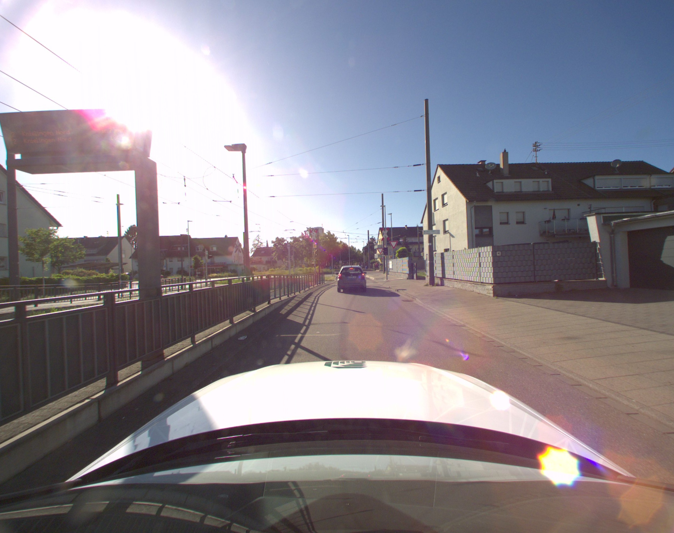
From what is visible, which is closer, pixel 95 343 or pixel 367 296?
pixel 95 343

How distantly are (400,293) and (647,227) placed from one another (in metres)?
9.27

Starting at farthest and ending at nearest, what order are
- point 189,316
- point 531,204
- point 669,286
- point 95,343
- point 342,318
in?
1. point 531,204
2. point 669,286
3. point 342,318
4. point 189,316
5. point 95,343

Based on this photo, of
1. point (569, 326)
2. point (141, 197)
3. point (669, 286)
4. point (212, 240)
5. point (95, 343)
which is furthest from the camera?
point (212, 240)

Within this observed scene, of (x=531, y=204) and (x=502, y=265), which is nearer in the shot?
(x=502, y=265)

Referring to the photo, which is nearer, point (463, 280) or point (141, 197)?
point (141, 197)

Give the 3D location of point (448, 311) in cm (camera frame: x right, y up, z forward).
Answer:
(335, -145, 795)

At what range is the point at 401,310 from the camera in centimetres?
837

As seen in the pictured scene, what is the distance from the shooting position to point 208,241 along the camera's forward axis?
70520 millimetres

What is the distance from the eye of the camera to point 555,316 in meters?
6.05

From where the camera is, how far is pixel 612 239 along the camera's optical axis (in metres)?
9.64

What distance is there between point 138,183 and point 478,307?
867 centimetres

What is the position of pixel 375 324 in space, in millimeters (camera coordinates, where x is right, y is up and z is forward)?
(881, -1519, 6511)

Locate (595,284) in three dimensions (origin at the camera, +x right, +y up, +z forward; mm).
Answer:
(9742, -719, 9688)

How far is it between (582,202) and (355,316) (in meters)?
26.8

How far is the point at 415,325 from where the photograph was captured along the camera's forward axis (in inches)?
251

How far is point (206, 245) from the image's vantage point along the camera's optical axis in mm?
69290

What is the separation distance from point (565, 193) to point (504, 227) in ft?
20.9

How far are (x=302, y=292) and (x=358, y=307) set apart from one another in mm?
5458

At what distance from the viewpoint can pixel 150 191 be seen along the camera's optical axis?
3.46 meters

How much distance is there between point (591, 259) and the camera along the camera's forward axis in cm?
978

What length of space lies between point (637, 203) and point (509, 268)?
2504 centimetres

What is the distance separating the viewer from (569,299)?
7.97 metres
